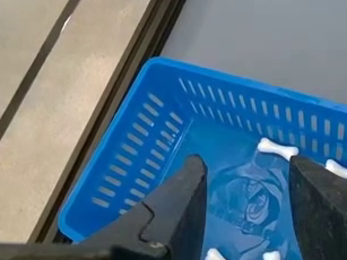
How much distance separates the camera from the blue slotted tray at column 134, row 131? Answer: 224 mm
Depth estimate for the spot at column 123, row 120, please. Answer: 215 mm
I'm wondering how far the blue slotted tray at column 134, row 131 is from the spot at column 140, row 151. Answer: 15 mm
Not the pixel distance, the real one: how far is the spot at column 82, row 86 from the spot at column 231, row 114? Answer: 1351 mm
